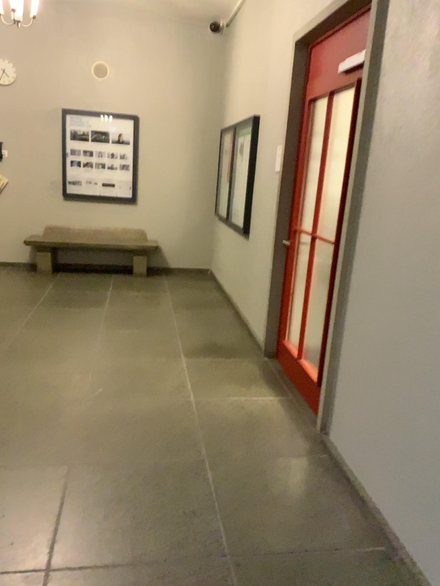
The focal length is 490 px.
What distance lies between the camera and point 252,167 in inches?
188

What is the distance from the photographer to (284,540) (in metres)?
2.03

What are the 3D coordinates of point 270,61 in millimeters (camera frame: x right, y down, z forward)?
(451, -1978, 4273)

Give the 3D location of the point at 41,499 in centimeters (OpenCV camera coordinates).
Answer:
(-79, 95, 217)

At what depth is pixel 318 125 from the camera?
129 inches

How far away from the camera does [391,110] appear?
2.18 meters

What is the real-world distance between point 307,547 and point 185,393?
1472mm

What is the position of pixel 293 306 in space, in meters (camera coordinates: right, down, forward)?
(0.56, 0.15, 3.68)

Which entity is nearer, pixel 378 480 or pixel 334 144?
pixel 378 480

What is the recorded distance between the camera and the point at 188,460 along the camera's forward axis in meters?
2.54

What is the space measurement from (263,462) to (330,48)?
2.57 m

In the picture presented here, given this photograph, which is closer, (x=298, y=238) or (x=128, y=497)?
(x=128, y=497)

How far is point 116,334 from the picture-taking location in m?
4.29

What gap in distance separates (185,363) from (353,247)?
5.92 ft

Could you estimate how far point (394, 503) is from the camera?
6.68ft

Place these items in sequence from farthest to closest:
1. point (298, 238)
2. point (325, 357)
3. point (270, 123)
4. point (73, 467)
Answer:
1. point (270, 123)
2. point (298, 238)
3. point (325, 357)
4. point (73, 467)

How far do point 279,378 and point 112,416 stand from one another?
4.39 ft

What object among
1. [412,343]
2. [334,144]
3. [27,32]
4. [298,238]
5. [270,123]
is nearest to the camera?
[412,343]

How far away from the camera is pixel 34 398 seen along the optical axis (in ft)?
10.1

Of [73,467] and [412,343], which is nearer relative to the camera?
[412,343]

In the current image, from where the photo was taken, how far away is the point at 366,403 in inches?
91.4

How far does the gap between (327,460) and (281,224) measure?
6.11ft

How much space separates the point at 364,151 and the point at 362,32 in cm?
77
